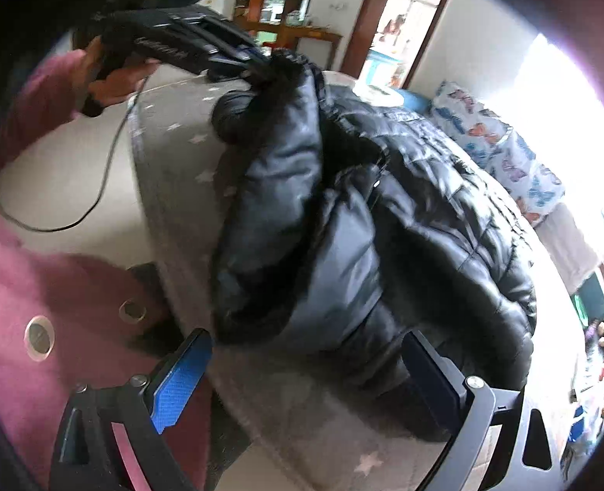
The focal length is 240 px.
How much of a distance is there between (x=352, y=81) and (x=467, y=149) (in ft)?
4.353

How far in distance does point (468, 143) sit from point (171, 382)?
6.843 feet

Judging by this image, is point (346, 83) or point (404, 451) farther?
point (346, 83)

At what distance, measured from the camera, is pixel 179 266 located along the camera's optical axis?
20.7 cm

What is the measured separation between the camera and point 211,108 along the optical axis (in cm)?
41.5

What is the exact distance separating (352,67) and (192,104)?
106.86 inches

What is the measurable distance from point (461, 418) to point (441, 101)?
84.51 inches

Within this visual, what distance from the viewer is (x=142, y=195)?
0.251 m

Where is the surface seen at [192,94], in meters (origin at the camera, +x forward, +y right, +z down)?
(0.461, -0.276, -0.386)

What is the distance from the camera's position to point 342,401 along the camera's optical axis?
0.166m

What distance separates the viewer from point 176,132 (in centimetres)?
34.5

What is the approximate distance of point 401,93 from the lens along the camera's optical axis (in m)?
1.362

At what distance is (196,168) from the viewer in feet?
0.964

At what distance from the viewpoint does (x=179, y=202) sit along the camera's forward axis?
254mm

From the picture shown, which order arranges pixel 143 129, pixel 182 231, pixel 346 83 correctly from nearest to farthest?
pixel 182 231 < pixel 143 129 < pixel 346 83

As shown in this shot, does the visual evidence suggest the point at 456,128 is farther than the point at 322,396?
Yes

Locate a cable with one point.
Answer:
(106,165)

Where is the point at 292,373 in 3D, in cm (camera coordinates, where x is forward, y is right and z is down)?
(17.3, -0.8, 10.4)
